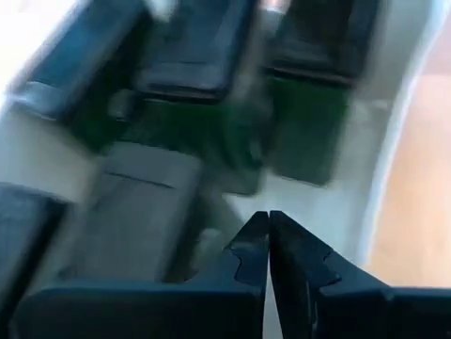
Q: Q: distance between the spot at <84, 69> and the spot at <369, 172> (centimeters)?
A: About 13 cm
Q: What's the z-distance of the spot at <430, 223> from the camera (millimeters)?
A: About 136 mm
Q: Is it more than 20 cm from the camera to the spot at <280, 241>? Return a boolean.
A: False
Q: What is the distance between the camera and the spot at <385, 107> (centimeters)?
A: About 16 cm
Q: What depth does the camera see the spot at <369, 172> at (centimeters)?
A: About 15 cm
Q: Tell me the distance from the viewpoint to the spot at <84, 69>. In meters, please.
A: About 0.11 m
